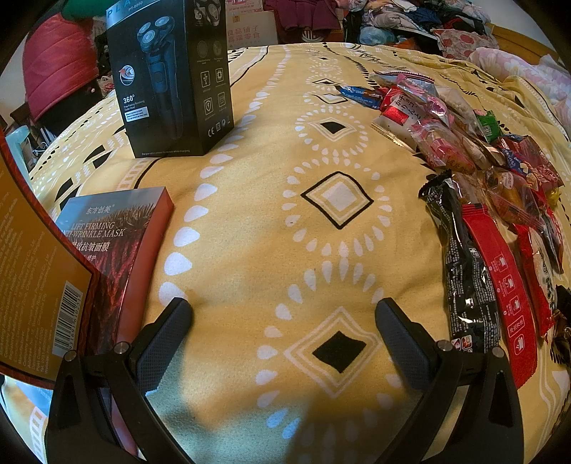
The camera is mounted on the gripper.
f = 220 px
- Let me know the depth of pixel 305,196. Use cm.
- 13.7 centimeters
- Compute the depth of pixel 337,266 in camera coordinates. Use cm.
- 10.7 centimeters
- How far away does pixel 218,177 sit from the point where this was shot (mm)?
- 151 millimeters
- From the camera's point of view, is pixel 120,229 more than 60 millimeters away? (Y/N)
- Y
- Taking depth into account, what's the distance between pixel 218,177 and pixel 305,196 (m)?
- 0.065 meters
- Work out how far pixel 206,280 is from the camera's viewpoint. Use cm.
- 10.6 centimeters
